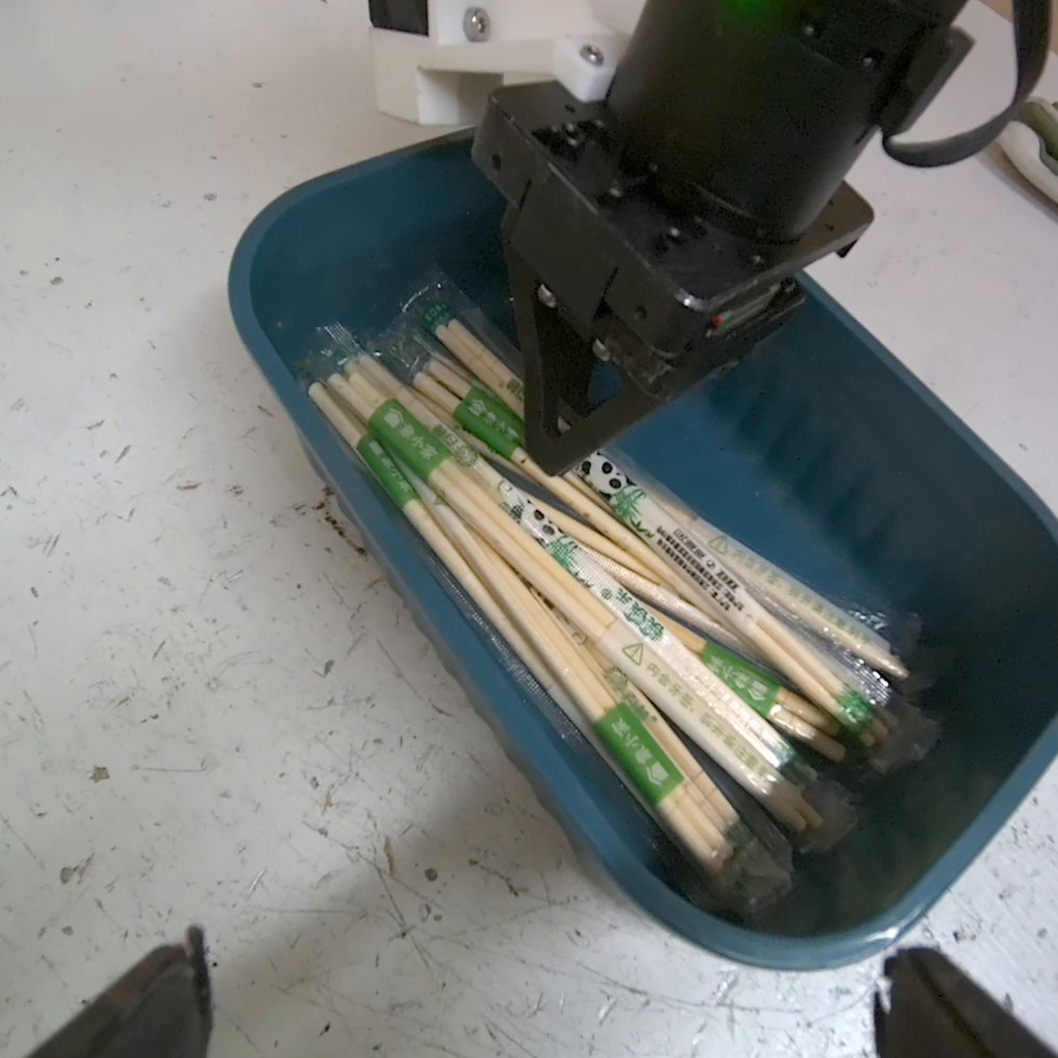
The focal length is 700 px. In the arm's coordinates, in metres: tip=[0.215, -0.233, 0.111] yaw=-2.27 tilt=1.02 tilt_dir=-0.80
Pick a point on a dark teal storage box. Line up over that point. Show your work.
Dark teal storage box: pixel (818, 451)
Going straight down, the gripper lands at: (485, 1004)
Error right in the picture ≈ 0.112 m
Error up in the picture ≈ 0.165 m
Picture right, in the arm's axes = (cos(yaw), sin(yaw)) = (cos(-2.27), sin(-2.27)) = (-0.644, -0.765)
Picture up, in the arm's axes = (-sin(yaw), cos(yaw)) = (0.765, -0.644)
Move = error right · picture right + error up · picture up = 0.112 · (-0.644, -0.765) + 0.165 · (0.765, -0.644) = (0.054, -0.192) m
New position = tip + move = (0.215, -0.233) + (0.054, -0.192) = (0.269, -0.425) m
Distance to move = √(0.054² + (-0.192)²) = 0.199 m
Lined up already (within 0.02 m)? 0.199 ≥ 0.02, so no
